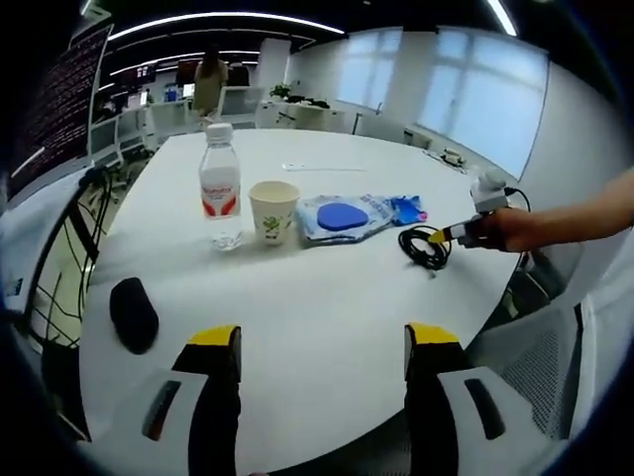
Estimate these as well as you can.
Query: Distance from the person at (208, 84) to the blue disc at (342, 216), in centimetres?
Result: 257.0 cm
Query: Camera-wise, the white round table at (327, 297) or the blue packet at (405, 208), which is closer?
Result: The white round table
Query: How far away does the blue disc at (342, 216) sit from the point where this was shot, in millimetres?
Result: 397 mm
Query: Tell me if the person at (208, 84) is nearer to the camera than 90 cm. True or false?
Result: False
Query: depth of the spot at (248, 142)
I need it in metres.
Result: 0.743 m
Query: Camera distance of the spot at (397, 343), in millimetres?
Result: 221 mm
